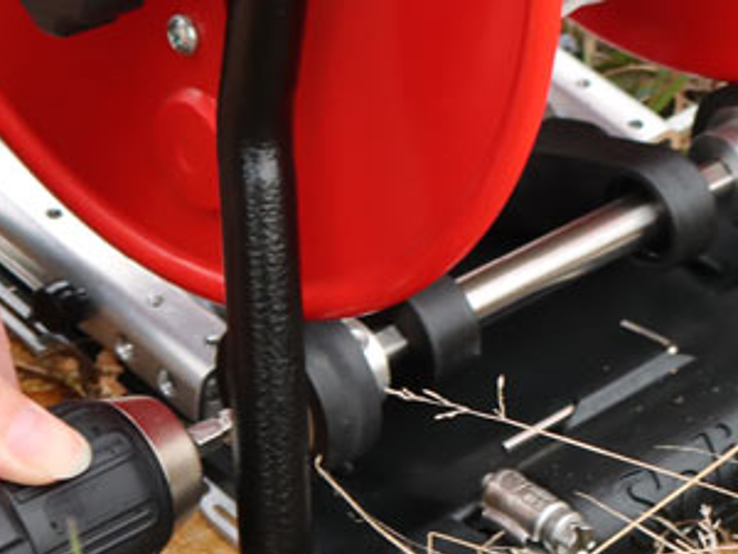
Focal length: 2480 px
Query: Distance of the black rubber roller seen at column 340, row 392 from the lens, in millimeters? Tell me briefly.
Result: It's about 570 mm away.
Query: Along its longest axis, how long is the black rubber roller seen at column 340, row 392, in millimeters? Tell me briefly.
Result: Looks like 32 mm.
